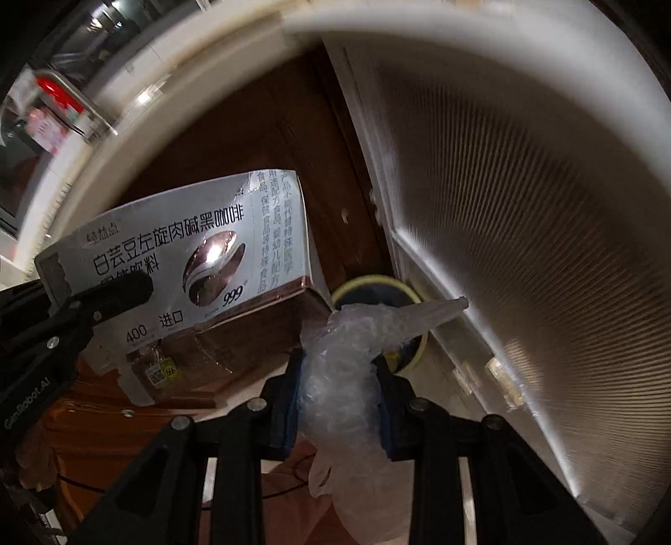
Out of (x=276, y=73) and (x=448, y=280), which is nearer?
(x=276, y=73)

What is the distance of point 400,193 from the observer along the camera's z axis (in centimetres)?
27.4

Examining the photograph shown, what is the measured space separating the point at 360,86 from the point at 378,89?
0.02m

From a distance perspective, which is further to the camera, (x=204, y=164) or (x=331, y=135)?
(x=331, y=135)

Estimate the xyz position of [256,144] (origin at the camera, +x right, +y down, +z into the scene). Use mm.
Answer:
(-80, -145, 221)

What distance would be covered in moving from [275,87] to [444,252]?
24.7 centimetres

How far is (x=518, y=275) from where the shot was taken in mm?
162

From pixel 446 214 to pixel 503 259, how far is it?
2.75 inches

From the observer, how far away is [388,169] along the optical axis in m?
0.25

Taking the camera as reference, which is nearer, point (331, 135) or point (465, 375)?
point (331, 135)

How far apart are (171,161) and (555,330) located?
1.151 feet

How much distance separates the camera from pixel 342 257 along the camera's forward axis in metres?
0.48

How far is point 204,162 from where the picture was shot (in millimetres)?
203

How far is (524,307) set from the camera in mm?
174

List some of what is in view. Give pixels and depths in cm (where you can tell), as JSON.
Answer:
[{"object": "round trash bin", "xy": [369, 287], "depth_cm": 57.3}, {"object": "box", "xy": [188, 268]}, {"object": "white ribbed door", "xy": [524, 209]}]

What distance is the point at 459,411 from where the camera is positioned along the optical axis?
0.59 meters

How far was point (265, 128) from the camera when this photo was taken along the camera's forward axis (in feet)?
0.69

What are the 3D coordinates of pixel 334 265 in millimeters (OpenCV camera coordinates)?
(-5, -43, 489)
